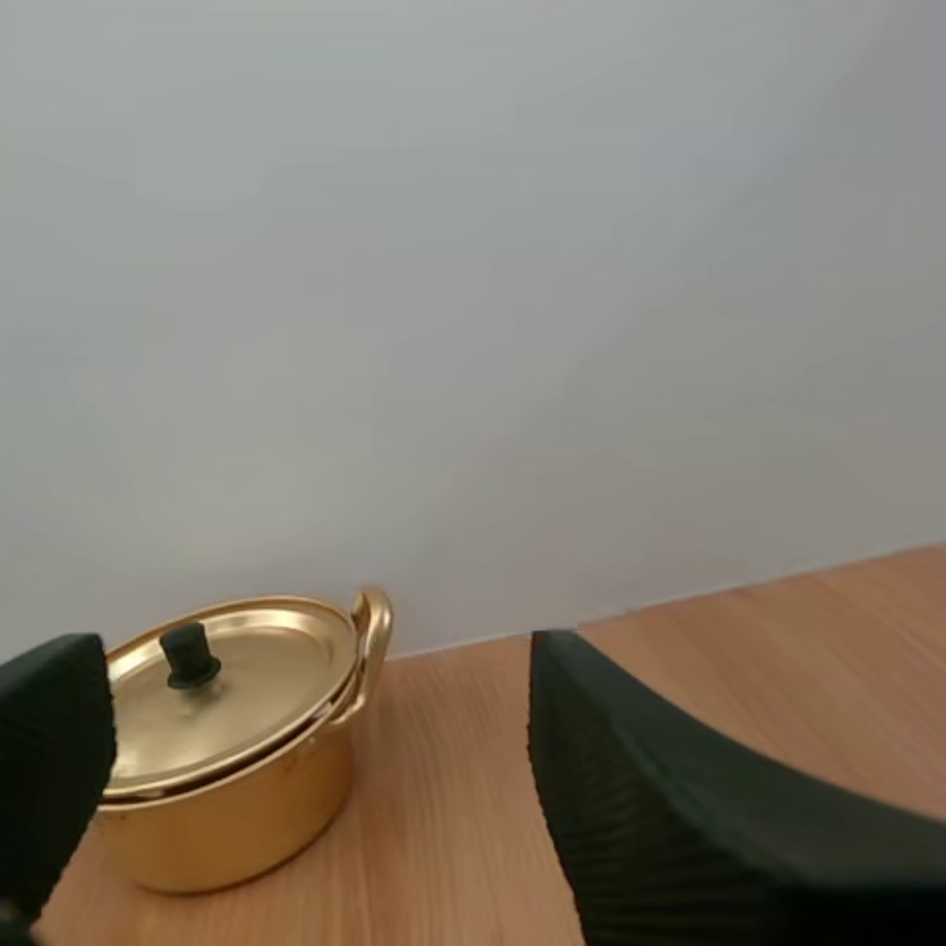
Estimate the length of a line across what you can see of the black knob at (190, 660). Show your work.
Real size ≈ 3.0 cm
Endpoints: (182, 625), (197, 685)
Apparent size = sqrt((197 - 182)^2 + (685 - 625)^2) = 62 px
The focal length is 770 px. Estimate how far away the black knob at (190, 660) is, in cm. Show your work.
Depth = focal length * real size / apparent size = 770 * 3.0 / 62 = 37.3 cm
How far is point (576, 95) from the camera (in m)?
0.42
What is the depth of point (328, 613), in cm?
42.9
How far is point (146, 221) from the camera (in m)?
0.43
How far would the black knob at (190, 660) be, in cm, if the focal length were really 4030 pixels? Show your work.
Depth = focal length * real size / apparent size = 4030 * 3.0 / 62 = 195.0 cm
